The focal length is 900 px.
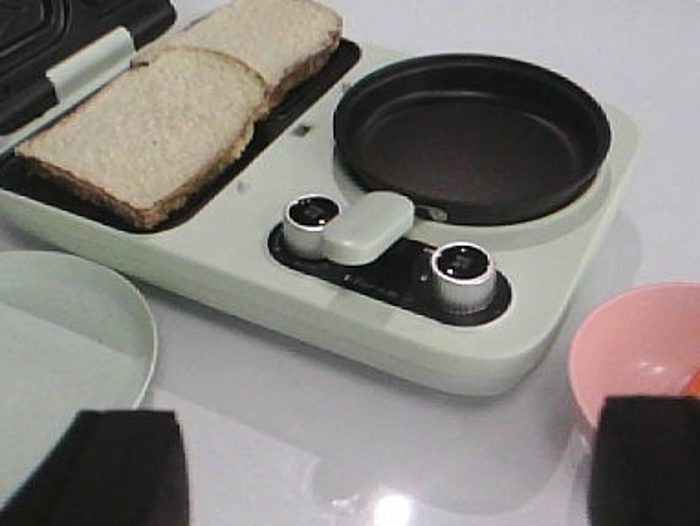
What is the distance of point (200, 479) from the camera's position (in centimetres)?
44.3

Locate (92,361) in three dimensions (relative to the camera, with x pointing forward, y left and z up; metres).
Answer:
(0.495, 0.139, -0.053)

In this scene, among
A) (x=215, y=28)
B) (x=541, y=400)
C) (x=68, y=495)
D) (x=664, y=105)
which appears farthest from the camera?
(x=664, y=105)

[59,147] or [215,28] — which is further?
[215,28]

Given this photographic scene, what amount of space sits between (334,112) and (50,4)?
0.204 m

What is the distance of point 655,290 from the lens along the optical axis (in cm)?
44.7

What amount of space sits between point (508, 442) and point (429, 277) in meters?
0.092

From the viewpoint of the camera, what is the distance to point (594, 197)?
50.6 cm

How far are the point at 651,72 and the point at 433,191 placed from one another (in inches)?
12.31

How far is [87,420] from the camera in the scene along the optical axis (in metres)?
0.112

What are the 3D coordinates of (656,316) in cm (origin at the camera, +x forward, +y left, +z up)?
(45.1, -15.4, -2.6)

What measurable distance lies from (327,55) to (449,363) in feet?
0.921

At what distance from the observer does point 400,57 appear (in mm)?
632

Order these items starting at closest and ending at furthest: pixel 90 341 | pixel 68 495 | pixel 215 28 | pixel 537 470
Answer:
pixel 68 495
pixel 537 470
pixel 90 341
pixel 215 28

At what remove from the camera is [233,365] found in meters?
0.497

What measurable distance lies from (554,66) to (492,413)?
0.372 meters

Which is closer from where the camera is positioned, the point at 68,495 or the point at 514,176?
the point at 68,495

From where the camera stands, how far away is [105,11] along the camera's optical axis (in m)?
0.623

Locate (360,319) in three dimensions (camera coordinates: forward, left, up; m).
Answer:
(0.439, -0.005, -0.028)

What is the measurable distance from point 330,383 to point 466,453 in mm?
82

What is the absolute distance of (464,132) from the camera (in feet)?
1.855

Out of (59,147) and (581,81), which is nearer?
(59,147)

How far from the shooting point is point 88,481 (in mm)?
99
